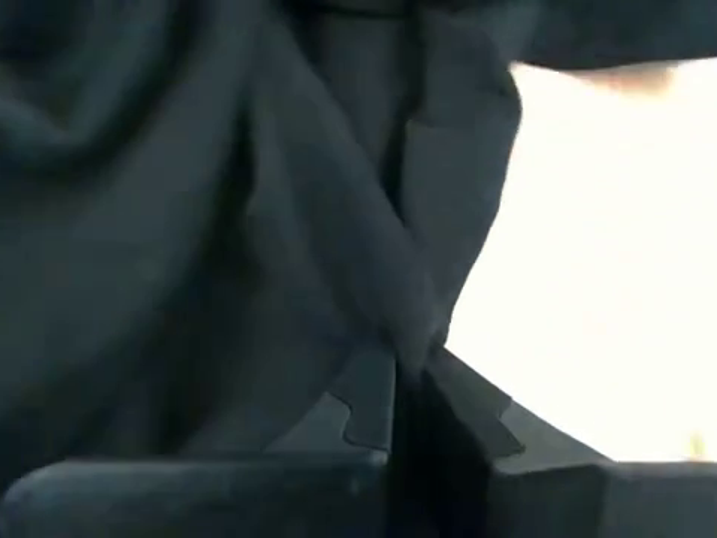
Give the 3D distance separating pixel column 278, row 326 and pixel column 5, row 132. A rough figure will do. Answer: roughly 9 centimetres
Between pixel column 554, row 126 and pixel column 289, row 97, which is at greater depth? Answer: pixel column 554, row 126
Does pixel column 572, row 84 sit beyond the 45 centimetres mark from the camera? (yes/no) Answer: no
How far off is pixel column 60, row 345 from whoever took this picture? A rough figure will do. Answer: roughly 13 centimetres
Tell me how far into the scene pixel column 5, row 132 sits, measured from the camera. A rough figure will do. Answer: roughly 13 centimetres
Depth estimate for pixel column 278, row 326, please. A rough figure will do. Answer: roughly 14 centimetres
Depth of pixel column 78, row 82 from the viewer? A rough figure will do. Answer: roughly 14 centimetres
